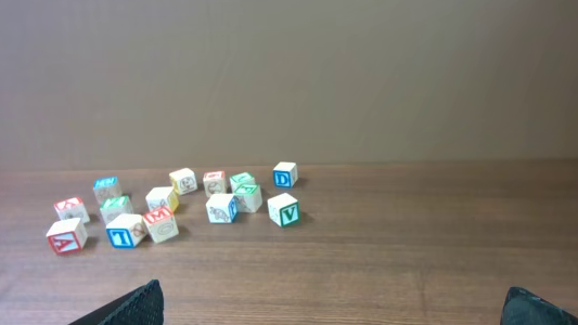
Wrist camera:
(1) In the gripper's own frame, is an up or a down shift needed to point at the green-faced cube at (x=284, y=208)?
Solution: down
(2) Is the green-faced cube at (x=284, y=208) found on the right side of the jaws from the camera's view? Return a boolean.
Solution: False
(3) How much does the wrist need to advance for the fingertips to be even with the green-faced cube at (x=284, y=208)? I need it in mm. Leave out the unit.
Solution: 321
